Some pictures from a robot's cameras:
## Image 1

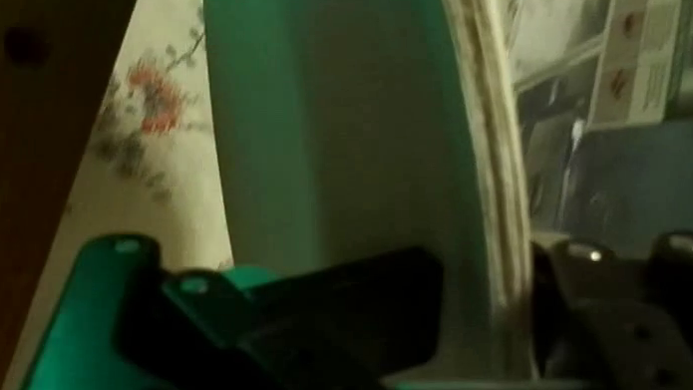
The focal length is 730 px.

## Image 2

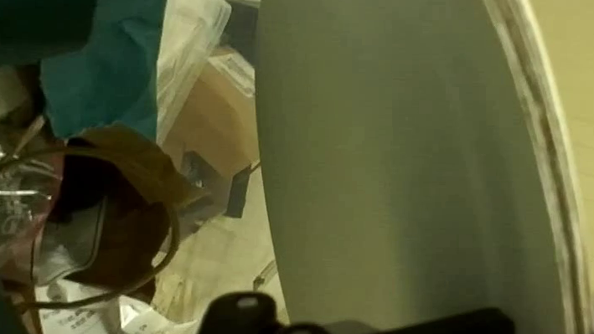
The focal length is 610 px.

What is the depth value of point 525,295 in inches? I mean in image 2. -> 4.8
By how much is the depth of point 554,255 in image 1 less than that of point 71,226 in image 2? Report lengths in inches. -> 15.0
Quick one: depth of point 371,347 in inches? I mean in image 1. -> 3.9
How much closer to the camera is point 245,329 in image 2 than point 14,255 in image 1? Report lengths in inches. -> 5.1
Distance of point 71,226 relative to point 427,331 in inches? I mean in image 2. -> 17.4
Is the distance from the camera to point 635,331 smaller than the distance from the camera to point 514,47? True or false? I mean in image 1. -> True
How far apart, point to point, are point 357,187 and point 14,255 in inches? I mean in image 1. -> 5.9
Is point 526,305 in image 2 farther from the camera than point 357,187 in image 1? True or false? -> False
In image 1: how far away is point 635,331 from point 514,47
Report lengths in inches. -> 23.8
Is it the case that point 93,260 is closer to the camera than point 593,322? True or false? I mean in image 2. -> False
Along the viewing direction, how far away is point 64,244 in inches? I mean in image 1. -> 14.6
